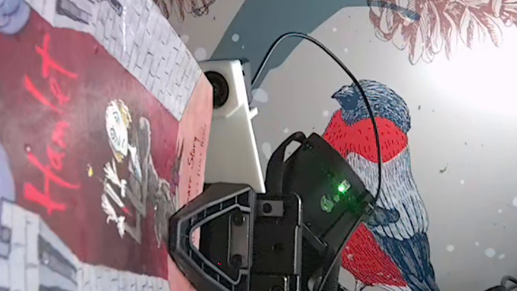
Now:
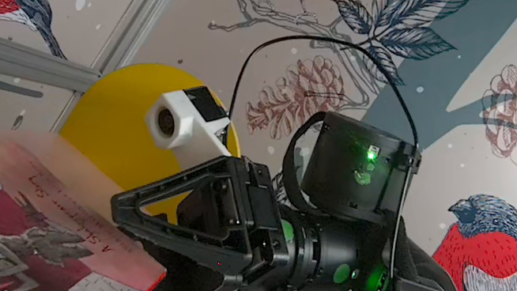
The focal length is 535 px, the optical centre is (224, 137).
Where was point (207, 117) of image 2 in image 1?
moved
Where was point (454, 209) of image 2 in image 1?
[337, 96]
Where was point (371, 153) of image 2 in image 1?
moved
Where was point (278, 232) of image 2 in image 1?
moved
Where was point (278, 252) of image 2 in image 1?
moved
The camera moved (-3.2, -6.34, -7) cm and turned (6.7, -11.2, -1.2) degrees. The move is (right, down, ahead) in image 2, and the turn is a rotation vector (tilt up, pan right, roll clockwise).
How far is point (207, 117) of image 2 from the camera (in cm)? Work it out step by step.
In image 1: it moved, so can't triangulate
Depth by eye: about 38.5 cm
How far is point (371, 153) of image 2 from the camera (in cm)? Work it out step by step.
In image 1: it moved, so can't triangulate
Depth by eye: about 36.5 cm
